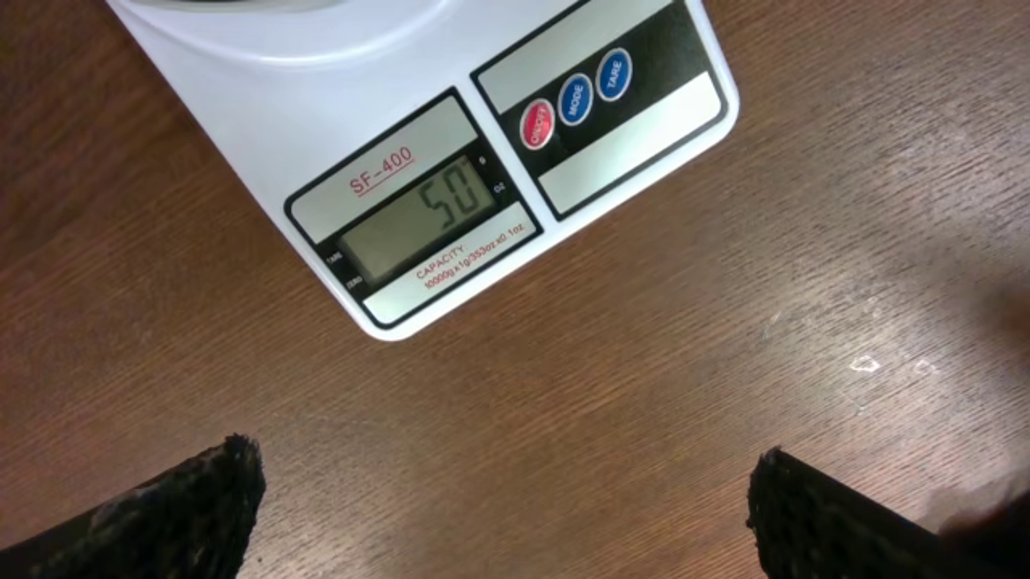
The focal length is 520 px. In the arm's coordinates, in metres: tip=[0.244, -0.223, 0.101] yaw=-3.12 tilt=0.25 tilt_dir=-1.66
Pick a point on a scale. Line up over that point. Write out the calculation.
Scale: pixel (435, 129)
Going straight down, the gripper lands at: (505, 318)
Gap right in the picture ~ -0.024 m
Gap up in the picture ~ 0.069 m
Picture right, in the arm's axes = (cos(yaw), sin(yaw)) = (cos(-3.12), sin(-3.12)) = (-1.000, -0.022)
Picture up, in the arm's axes = (-sin(yaw), cos(yaw)) = (0.022, -1.000)
Move = gap right * picture right + gap up * picture up = -0.024 * (-1.000, -0.022) + 0.069 * (0.022, -1.000) = (0.026, -0.068) m
New position = tip + move = (0.244, -0.223) + (0.026, -0.068) = (0.270, -0.291) m
Length of the move = sqrt(0.026**2 + (-0.068)**2) = 0.073 m
Lined up before the move (within 0.02 m)? 0.073 >= 0.02, so no
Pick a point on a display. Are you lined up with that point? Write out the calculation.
Display: pixel (448, 200)
Going straight down, the gripper lands at: (505, 318)
Gap right in the picture ~ -0.020 m
Gap up in the picture ~ 0.045 m
Picture right, in the arm's axes = (cos(yaw), sin(yaw)) = (cos(-3.12), sin(-3.12)) = (-1.000, -0.022)
Picture up, in the arm's axes = (-sin(yaw), cos(yaw)) = (0.022, -1.000)
Move = gap right * picture right + gap up * picture up = -0.020 * (-1.000, -0.022) + 0.045 * (0.022, -1.000) = (0.021, -0.045) m
New position = tip + move = (0.244, -0.223) + (0.021, -0.045) = (0.265, -0.268) m
Length of the move = sqrt(0.021**2 + (-0.045)**2) = 0.050 m
Lined up (within 0.02 m)? 0.050 >= 0.02, so no
